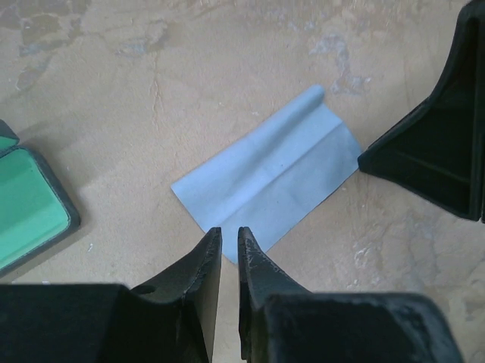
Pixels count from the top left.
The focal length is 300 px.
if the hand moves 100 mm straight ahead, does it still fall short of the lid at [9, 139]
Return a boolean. false
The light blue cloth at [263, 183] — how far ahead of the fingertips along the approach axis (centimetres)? 6.9
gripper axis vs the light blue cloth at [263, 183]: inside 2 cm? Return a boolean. false
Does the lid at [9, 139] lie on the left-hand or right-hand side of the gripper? left
